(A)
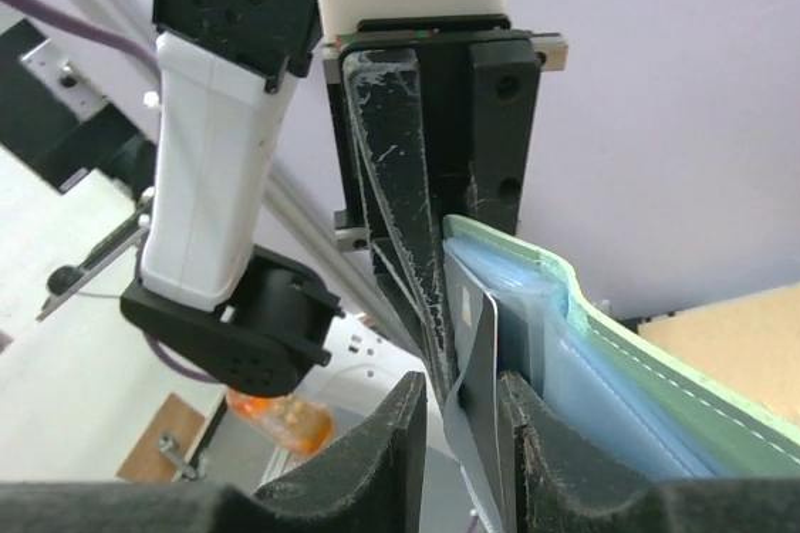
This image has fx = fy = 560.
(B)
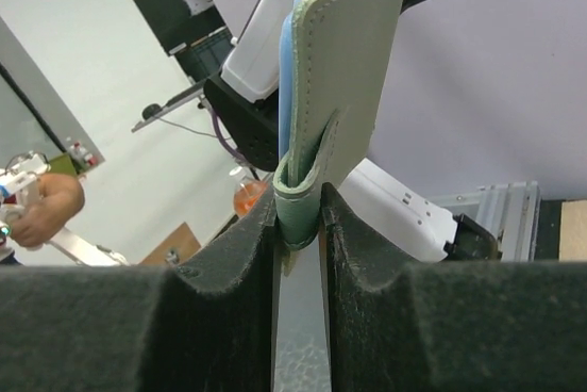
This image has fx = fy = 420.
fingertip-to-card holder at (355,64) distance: 1.9 inches
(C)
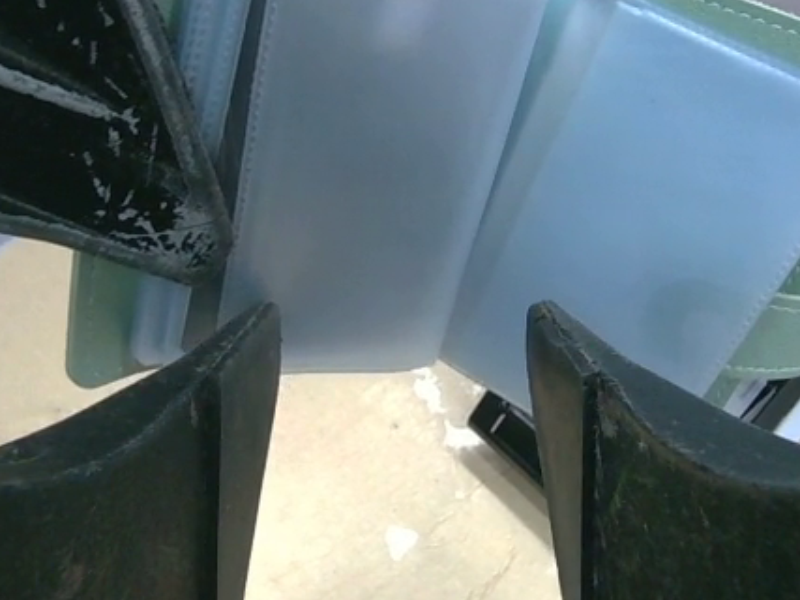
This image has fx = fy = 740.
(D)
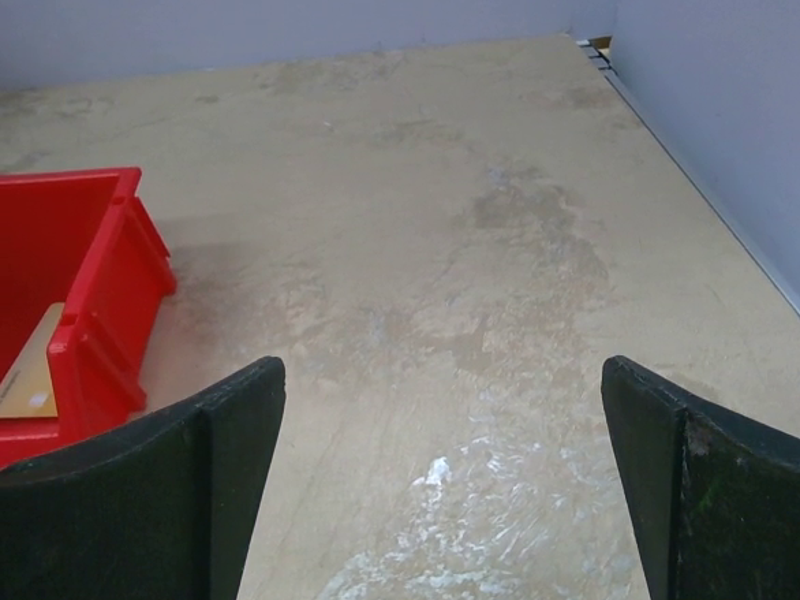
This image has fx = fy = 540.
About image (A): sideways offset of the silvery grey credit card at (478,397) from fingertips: 0.2 inches to the right
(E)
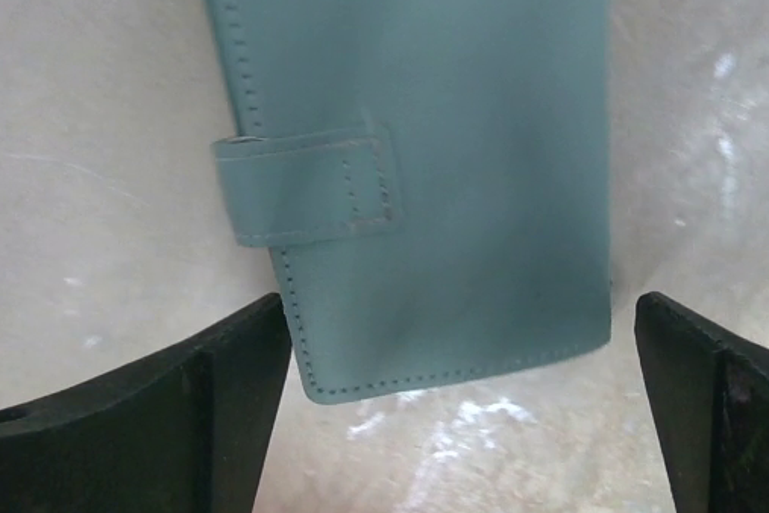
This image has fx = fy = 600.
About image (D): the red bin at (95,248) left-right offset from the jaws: 7.1 inches to the left
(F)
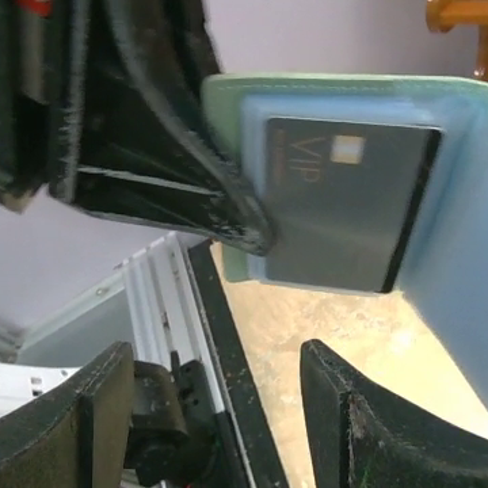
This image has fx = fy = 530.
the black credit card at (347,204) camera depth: 7.3 inches
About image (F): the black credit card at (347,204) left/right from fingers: 1.8 inches to the right
